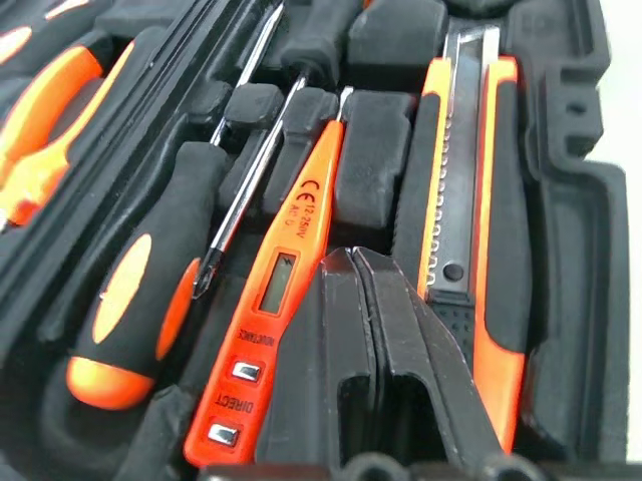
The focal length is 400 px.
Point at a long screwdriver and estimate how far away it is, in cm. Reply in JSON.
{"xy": [134, 321], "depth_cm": 9.8}
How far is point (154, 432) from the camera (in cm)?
8.4
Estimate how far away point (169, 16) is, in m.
0.170
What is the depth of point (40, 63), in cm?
17.0
